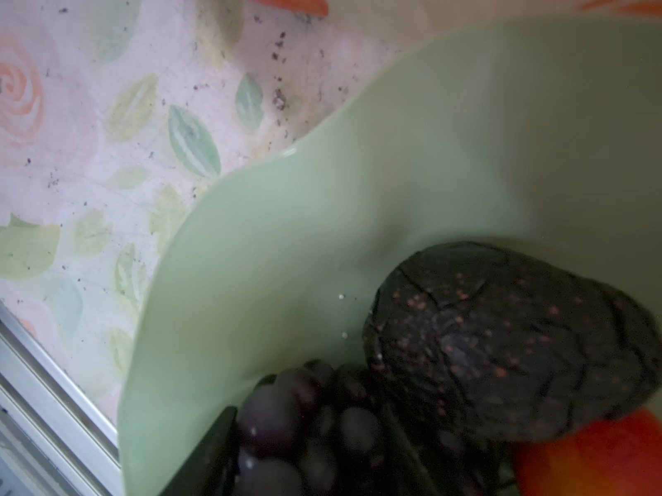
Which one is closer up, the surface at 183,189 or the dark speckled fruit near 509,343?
dark speckled fruit near 509,343
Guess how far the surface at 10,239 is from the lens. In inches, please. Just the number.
5.7
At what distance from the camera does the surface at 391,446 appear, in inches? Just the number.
2.9
